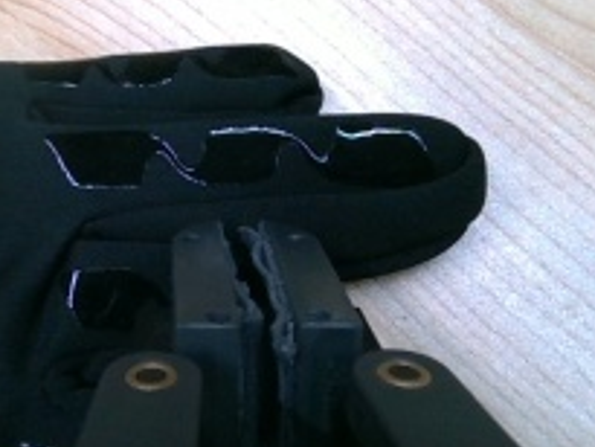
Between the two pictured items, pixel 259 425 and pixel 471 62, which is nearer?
pixel 259 425

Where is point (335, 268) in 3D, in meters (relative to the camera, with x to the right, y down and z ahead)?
(0.005, 0.007, 0.096)

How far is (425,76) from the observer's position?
0.132 m

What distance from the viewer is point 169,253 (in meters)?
0.090

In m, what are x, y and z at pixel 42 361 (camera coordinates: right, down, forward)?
(-0.037, 0.020, 0.087)

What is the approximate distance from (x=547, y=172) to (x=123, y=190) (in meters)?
0.081

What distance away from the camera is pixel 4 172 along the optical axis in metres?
0.089

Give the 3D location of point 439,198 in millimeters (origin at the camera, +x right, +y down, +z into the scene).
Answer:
(20, -3, 95)

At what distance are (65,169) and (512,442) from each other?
0.219ft

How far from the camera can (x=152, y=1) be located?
0.440 ft

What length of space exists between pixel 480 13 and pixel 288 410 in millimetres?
96

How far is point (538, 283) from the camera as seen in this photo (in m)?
0.123

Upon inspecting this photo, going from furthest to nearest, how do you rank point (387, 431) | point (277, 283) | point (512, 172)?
point (512, 172)
point (277, 283)
point (387, 431)

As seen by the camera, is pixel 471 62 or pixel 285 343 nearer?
pixel 285 343

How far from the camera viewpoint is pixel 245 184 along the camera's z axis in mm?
94

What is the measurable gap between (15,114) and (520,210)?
92mm

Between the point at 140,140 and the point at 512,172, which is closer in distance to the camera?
the point at 140,140

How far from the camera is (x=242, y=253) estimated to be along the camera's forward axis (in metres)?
0.096

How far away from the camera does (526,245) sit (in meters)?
0.124

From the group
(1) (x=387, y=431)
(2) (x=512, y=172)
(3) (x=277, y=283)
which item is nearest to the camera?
(1) (x=387, y=431)

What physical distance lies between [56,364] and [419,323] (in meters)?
0.065

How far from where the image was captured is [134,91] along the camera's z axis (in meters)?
0.095

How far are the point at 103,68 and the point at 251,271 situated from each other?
4.1 centimetres
